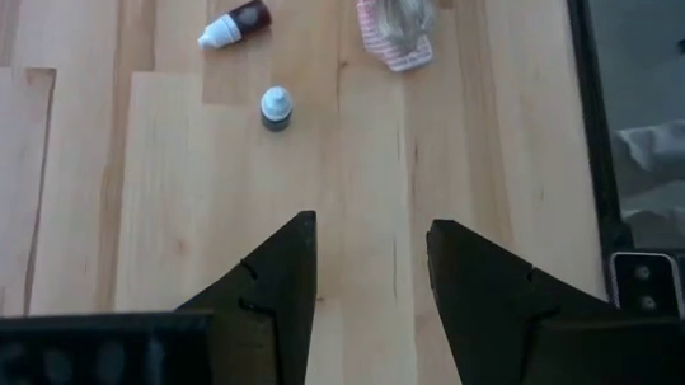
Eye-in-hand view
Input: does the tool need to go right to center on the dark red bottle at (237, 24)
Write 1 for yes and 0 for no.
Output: 0
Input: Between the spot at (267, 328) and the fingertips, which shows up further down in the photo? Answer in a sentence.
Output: The spot at (267, 328) is further down in the photo.
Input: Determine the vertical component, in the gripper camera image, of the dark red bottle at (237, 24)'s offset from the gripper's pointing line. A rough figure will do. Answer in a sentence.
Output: In the wrist camera image, the vertical offset of the dark red bottle at (237, 24) from the gripper's pointing line is 0.05 m up.
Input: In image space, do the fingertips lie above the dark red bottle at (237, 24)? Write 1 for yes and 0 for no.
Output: 0.
